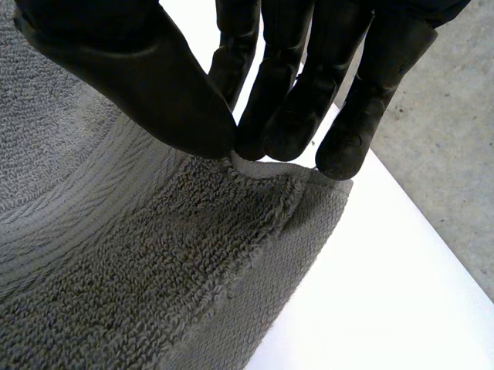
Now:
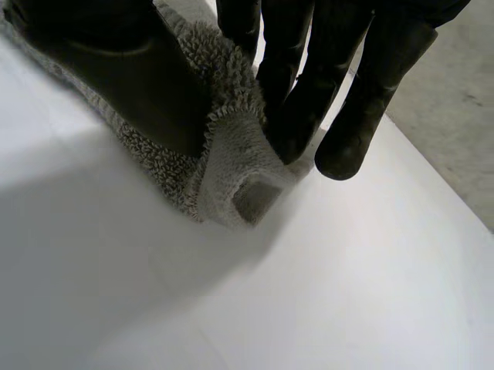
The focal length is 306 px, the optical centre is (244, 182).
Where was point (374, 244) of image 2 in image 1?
out of view
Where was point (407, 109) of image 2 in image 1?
[436, 200]
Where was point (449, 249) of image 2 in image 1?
out of view
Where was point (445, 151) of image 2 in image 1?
[479, 251]
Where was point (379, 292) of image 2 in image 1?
out of view
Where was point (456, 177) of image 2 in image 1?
[491, 282]
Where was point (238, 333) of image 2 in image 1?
out of view
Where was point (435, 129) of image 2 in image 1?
[468, 227]
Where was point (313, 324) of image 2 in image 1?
out of view
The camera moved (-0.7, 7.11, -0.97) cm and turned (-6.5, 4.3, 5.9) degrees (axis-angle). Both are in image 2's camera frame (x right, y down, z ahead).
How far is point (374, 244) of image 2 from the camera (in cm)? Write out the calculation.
Match in image 1: out of view, so can't triangulate
Depth by eye ~ 32.1 cm
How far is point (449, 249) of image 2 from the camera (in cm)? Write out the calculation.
Match in image 1: out of view, so can't triangulate
Depth by eye ~ 40.6 cm
